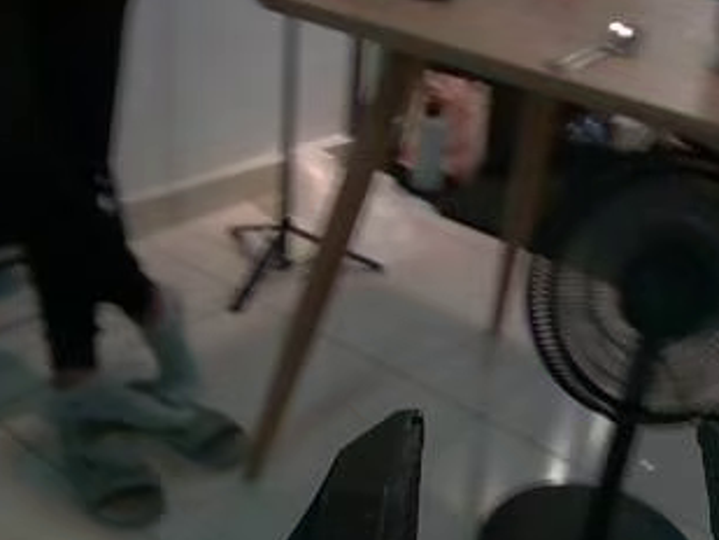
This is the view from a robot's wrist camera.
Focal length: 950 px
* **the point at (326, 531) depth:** 8.3 centimetres
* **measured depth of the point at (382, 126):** 111.1 centimetres
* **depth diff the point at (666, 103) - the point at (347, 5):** -19.8 centimetres
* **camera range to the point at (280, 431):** 132.4 centimetres
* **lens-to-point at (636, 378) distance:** 102.5 centimetres
